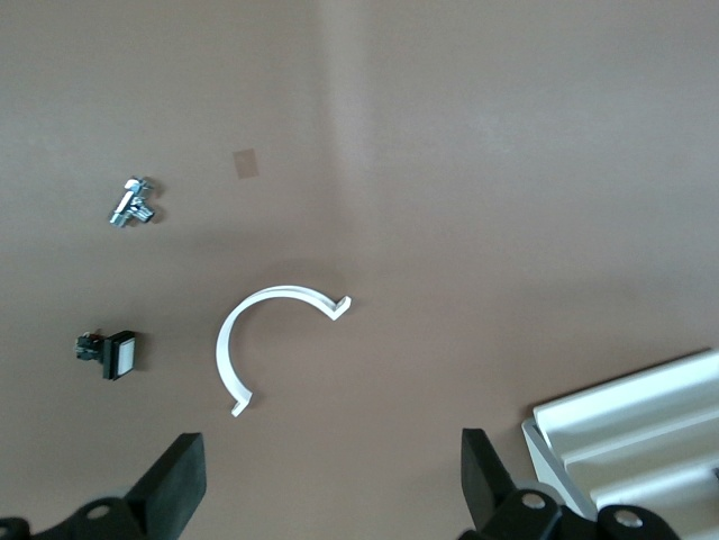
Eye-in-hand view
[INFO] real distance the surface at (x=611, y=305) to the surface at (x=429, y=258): 24 centimetres
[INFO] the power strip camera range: Not in view
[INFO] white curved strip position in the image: (x=225, y=331)
